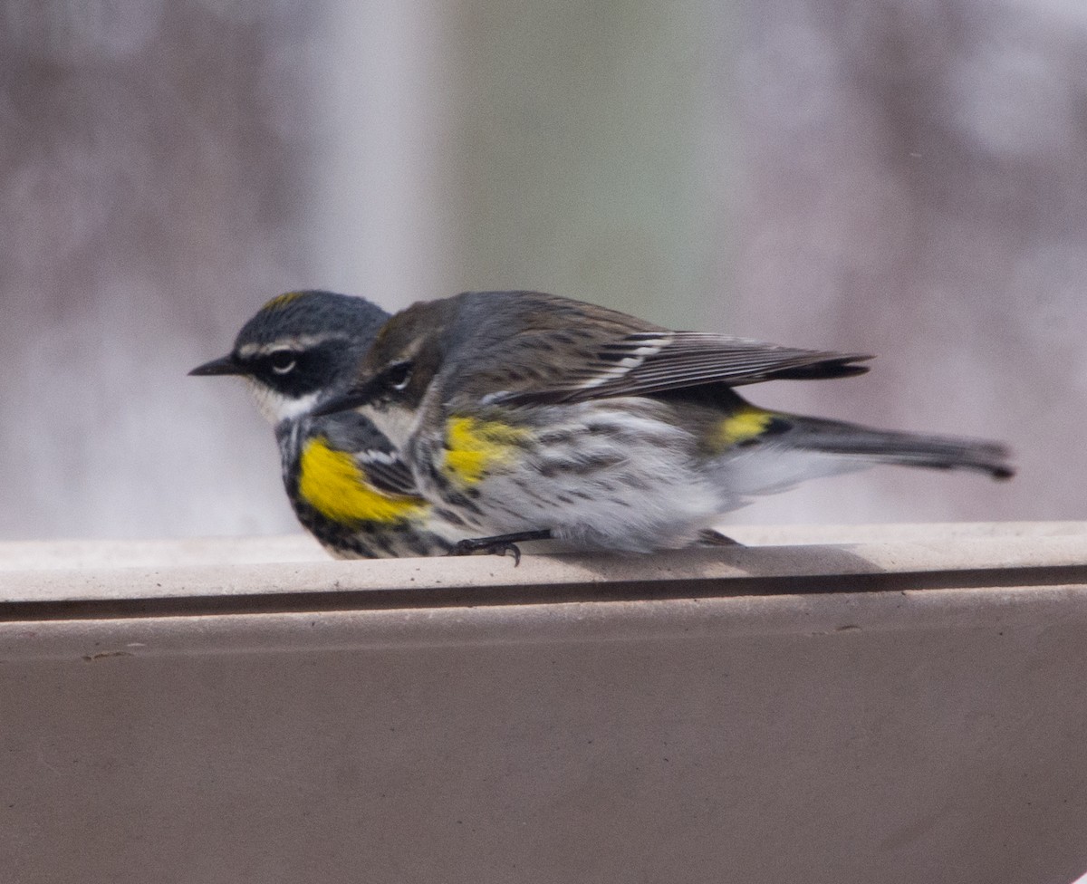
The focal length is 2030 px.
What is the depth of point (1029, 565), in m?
0.298
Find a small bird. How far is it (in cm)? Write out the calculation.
Pixel: (605, 422)
Edges: (328, 400), (1007, 466)
Size in the image = sqrt((1007 - 328)^2 + (466 - 400)^2) = 682 px
True size: about 12.6 cm
Distance from the camera = focal length * true size / size in the image = 2030 * 12.6 / 682 = 37.5 cm
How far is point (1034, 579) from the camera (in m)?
0.298
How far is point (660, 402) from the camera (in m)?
0.378
